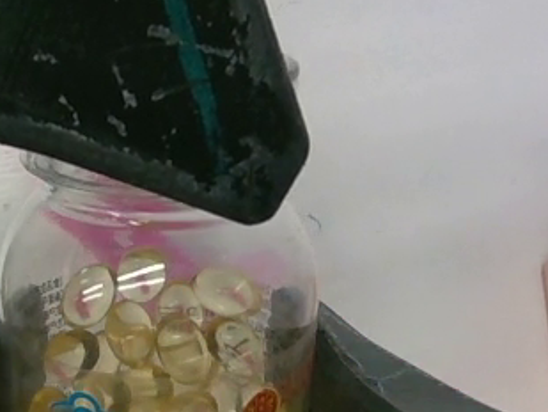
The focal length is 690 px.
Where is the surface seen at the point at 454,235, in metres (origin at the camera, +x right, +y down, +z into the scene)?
(0.097, 0.016, 0.397)

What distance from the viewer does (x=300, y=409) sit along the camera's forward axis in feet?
0.349

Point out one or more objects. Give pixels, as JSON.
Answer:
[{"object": "clear bottle", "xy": [165, 411]}]

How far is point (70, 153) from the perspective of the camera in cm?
7.2

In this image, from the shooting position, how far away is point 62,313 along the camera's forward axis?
87 millimetres

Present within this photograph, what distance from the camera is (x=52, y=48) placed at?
65mm

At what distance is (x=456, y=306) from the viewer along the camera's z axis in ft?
1.282

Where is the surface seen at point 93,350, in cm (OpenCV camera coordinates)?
(-2.3, 1.9, 8.7)

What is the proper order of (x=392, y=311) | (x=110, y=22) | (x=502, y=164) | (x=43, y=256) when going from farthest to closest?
(x=502, y=164)
(x=392, y=311)
(x=43, y=256)
(x=110, y=22)

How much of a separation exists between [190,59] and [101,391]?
0.045 meters

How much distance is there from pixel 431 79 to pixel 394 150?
0.162 ft

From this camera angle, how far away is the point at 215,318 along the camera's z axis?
3.47 inches

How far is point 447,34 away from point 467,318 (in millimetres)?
162

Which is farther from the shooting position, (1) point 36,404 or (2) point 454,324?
(2) point 454,324

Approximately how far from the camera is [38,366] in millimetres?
90

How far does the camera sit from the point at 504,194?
0.411m

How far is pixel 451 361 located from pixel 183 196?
1.094 feet

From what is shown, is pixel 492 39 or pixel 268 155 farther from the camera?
pixel 492 39
